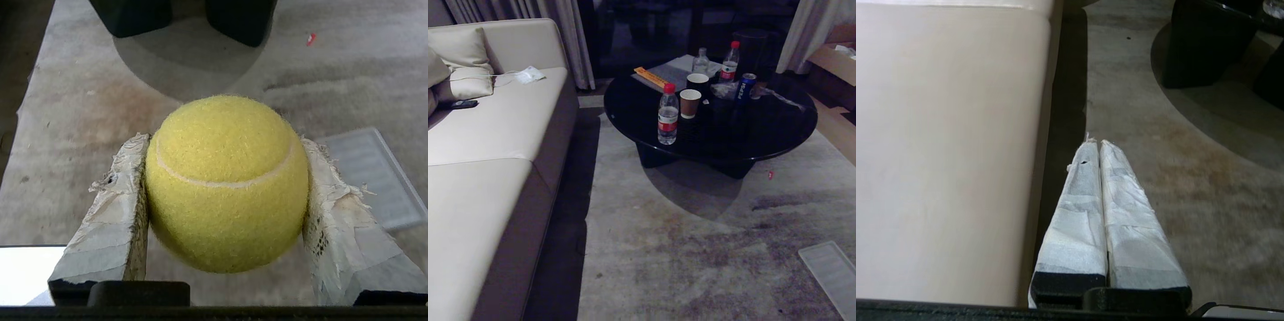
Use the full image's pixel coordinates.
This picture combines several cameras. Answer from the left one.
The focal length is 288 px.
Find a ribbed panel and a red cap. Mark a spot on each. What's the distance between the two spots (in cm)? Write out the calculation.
Ribbed panel: pixel (375, 178), depth ~ 71.5 cm
Red cap: pixel (310, 39), depth ~ 96.6 cm
Gap across the image ~ 46.1 cm
Depth gap = 96.6 - 71.5 = 25.1 cm
Distance = sqrt(gap across the image**2 + depth gap**2) = sqrt(46.1**2 + 25.1**2) = 52.5 cm
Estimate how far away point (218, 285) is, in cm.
63.9
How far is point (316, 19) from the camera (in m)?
1.011
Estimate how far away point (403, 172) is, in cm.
71.0
